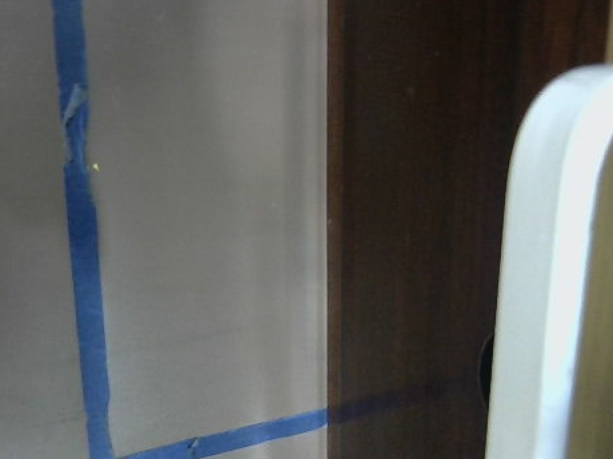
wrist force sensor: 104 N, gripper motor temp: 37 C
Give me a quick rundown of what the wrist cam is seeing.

The left side is a plain grey surface with strips of blue tape on it, and next to it is a dark brown wood-look panel. A white, round-cornered object fills much of the right edge, close to the camera. Nothing is clearly being held in the view.

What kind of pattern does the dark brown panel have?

It has a streaky wood-grain look running along its length.

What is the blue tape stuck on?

The blue tape is on the flat grey surface.

Depth order question: does the point at pixel (541, 314) come after the surface at (88, 0) going away from the camera? Yes or no?

No

Tell me the distance from the viewpoint to the surface at (364, 333). Give it in inches. Answer in a sentence.

The z-distance from the camera to the surface at (364, 333) is 9.9 inches.

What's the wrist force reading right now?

The wrist force sensor reads 104 N.

